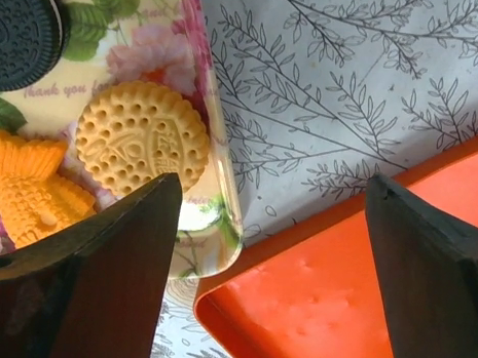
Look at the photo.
- If we want the gripper closer to the golden cookie at 140,132, do we nudge it right or left?
- Left
- Is 0.0076 m of forward travel too little to carry the fingertips to the point where they line up with the golden cookie at 140,132?
- Yes
